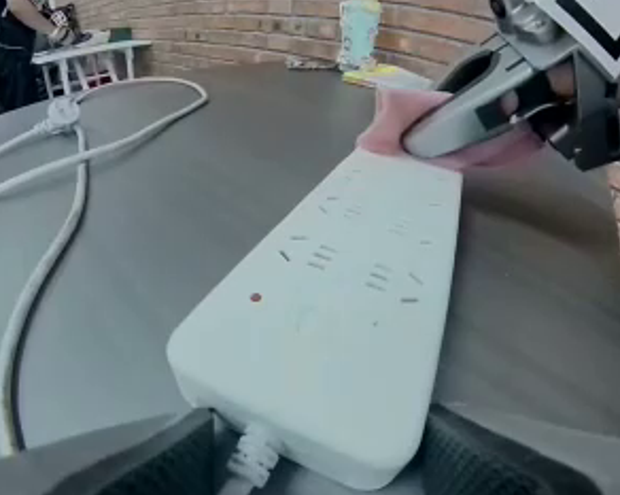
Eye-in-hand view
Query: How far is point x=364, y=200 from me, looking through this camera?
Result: 17.5 cm
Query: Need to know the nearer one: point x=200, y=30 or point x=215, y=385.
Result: point x=215, y=385
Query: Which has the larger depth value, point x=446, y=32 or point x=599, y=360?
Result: point x=446, y=32
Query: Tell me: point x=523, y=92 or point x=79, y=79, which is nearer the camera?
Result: point x=523, y=92
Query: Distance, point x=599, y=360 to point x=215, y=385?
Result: 18.7 cm
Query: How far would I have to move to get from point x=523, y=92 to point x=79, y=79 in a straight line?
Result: 210.7 cm
